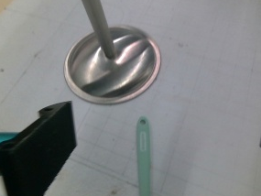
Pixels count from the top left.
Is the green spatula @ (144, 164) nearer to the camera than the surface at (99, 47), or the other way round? The green spatula @ (144, 164), it seems.
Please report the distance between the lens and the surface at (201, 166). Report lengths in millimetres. I'd say 223 millimetres.
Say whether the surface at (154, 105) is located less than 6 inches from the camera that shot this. no
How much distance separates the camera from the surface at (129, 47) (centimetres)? I'd estimate 30.9 centimetres.
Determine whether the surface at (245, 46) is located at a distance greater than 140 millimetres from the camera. yes
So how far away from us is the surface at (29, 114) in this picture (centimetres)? The camera is 28.3 centimetres from the surface at (29, 114).
